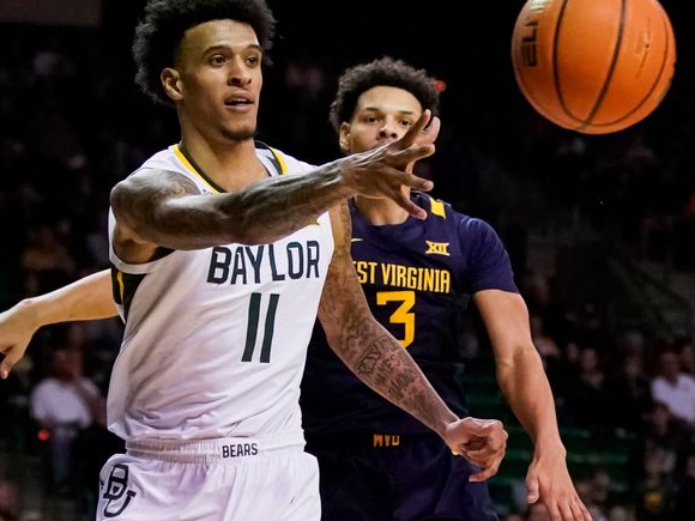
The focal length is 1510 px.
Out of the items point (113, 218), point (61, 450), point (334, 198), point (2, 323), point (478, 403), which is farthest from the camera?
point (478, 403)

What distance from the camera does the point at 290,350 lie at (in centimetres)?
394

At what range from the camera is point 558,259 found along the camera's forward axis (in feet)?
49.9

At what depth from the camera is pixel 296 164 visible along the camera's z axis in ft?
13.9

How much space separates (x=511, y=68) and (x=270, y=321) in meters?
15.7

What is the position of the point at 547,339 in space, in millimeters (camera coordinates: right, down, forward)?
(1720, 682, 12981)

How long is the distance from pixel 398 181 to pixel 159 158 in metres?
1.06

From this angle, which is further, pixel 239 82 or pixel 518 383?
pixel 518 383

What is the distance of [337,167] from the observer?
3273mm

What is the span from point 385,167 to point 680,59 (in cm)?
1747

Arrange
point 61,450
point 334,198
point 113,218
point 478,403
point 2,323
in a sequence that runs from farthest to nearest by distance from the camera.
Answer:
point 478,403 → point 61,450 → point 2,323 → point 113,218 → point 334,198

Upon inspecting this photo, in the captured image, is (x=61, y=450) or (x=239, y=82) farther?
(x=61, y=450)

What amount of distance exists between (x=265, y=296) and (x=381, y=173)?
837 millimetres

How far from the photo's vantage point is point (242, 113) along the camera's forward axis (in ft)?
13.3

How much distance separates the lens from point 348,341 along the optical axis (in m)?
4.36

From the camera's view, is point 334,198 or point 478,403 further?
point 478,403

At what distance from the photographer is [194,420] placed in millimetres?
3813

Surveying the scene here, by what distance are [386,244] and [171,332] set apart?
1390 millimetres

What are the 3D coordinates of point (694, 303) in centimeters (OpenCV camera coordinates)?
(365, 45, 1578)

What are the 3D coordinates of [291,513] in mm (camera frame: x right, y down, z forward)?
(-140, 637, 3807)

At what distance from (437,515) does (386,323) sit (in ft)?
2.12

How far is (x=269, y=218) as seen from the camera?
3361mm

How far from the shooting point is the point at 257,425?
12.6 feet
